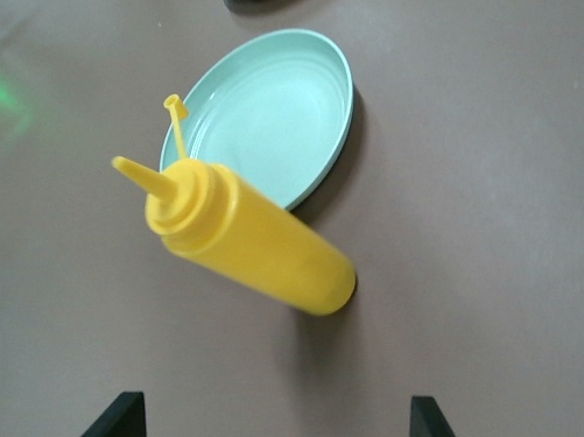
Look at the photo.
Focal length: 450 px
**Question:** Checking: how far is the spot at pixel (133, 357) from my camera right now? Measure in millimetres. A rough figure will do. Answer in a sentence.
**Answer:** As far as I can tell, the spot at pixel (133, 357) is 391 millimetres from the camera.

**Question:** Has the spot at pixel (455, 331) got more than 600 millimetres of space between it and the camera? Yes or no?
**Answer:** No.

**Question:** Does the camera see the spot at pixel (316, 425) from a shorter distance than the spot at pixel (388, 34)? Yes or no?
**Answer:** Yes.

